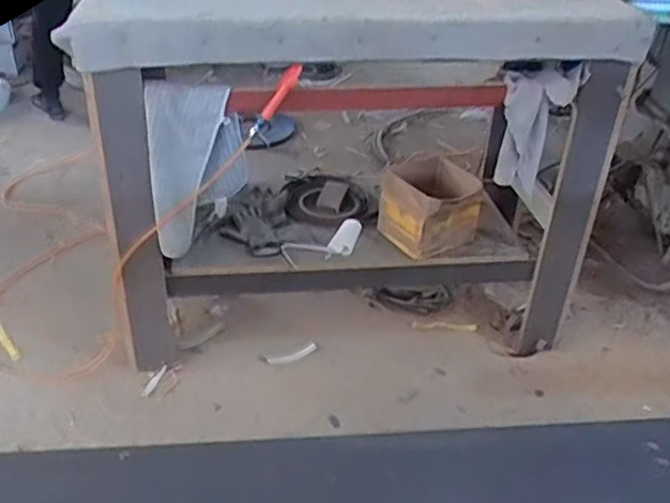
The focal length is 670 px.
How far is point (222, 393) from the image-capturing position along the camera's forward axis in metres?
1.66

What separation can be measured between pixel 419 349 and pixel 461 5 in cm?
85.0

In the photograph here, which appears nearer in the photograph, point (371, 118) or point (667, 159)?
point (667, 159)

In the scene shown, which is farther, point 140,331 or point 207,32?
point 140,331

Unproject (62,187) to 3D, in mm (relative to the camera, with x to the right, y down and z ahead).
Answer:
(-939, -219, 2269)

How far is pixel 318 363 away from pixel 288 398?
0.457 feet

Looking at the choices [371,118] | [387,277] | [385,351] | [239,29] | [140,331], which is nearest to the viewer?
[239,29]

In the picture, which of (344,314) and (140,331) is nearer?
(140,331)

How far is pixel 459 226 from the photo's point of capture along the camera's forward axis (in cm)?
157.5

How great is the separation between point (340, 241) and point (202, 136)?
42.3 centimetres

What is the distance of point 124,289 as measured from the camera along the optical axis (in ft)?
5.09

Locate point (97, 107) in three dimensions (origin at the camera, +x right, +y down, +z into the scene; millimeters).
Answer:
(-473, -287, 1314)

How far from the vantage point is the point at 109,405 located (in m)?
1.57

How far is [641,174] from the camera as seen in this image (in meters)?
1.76

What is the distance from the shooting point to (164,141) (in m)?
1.36

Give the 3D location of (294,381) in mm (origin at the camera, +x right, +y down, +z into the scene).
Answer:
(-102, 330, 1699)

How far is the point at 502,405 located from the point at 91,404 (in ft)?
3.29

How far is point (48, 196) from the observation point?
224.3cm

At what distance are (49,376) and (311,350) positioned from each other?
2.194 feet

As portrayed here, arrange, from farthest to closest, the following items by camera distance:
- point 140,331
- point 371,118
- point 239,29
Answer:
point 371,118, point 140,331, point 239,29

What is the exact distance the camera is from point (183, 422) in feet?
5.21

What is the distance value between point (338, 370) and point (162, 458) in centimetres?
103.7

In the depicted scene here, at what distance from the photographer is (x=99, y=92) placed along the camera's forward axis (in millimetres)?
1295
